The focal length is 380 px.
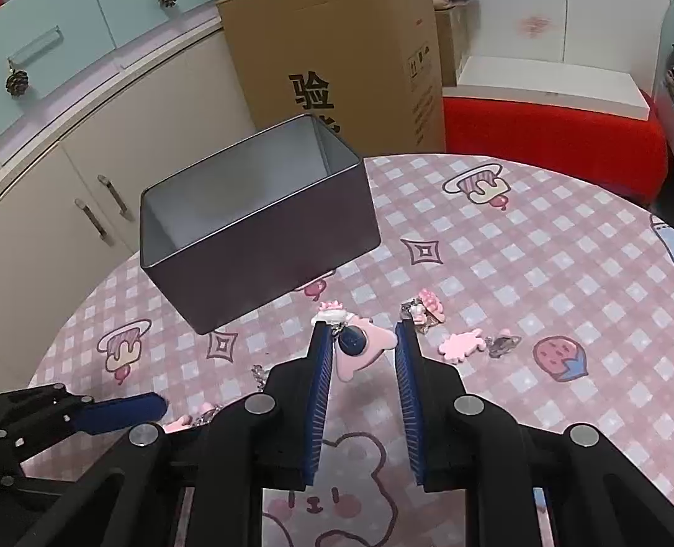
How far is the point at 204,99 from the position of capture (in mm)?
837

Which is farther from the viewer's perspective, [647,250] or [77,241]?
[77,241]

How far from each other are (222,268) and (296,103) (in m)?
0.786

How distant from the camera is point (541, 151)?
3.431ft

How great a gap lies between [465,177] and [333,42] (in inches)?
23.52

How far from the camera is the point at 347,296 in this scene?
0.787 feet

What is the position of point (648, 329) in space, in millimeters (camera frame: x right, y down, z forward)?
(179, 38, 167)

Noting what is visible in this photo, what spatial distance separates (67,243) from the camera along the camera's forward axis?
0.618 m

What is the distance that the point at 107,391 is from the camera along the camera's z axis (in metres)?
0.231

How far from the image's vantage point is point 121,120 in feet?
2.161

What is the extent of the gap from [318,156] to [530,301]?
0.197 metres

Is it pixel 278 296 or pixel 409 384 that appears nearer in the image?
pixel 409 384

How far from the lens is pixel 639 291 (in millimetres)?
183

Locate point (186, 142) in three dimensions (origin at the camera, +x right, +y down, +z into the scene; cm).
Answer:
(-36.5, -30.3, 83.1)

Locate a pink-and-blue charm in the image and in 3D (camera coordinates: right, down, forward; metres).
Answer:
(356, 348), at (0.006, 0.026, 0.129)

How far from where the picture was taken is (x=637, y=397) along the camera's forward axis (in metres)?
0.148

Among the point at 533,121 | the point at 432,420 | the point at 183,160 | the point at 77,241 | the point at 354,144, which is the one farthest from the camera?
the point at 533,121

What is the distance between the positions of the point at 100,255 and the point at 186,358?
612mm
